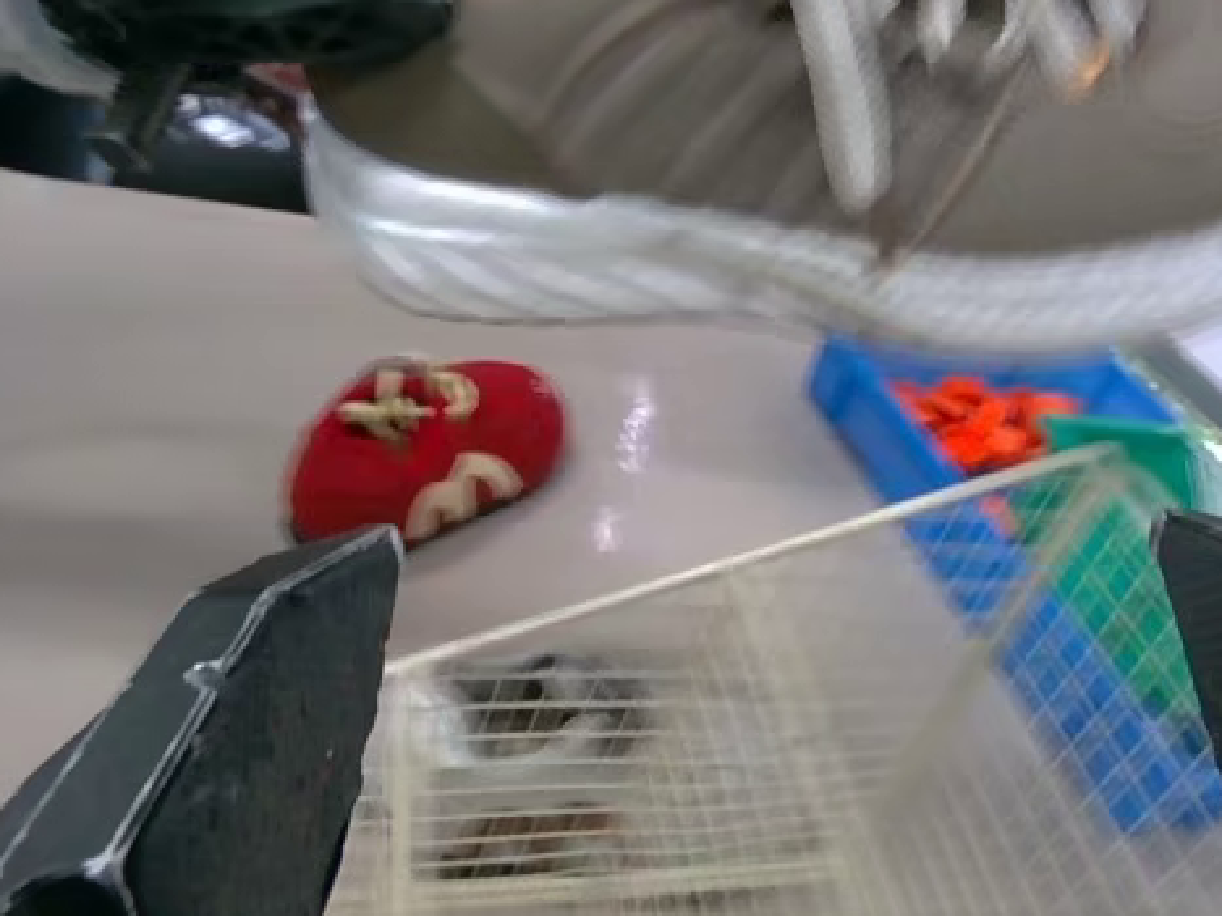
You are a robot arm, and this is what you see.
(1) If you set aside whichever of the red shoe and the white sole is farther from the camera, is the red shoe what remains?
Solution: no
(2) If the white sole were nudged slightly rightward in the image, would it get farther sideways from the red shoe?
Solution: yes
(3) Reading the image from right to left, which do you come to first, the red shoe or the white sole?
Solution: the white sole
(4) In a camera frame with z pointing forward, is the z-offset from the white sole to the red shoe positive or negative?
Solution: positive
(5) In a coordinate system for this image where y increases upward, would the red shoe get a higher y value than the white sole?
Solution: no
